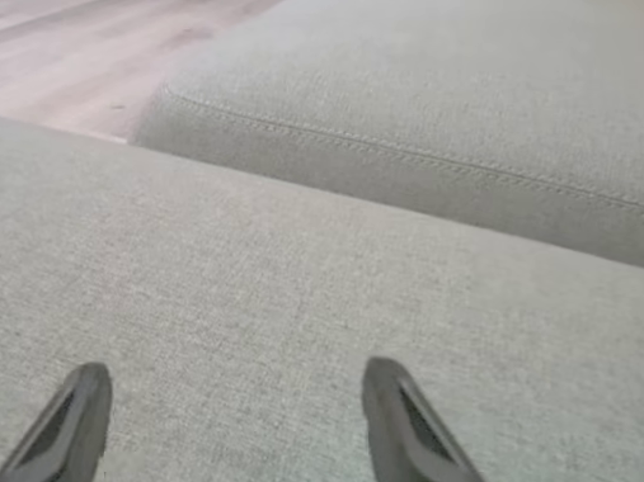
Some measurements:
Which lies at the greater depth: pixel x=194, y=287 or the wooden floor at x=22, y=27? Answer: the wooden floor at x=22, y=27
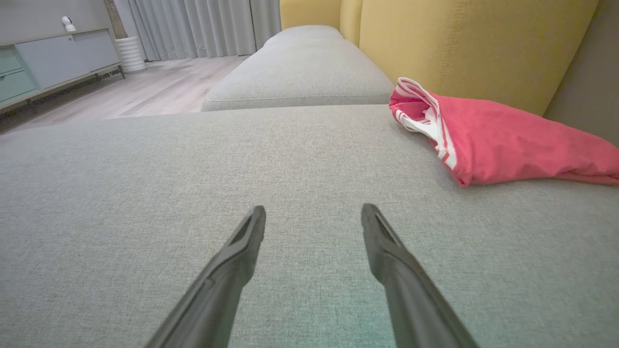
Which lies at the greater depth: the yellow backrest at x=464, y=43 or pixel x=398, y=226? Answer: the yellow backrest at x=464, y=43
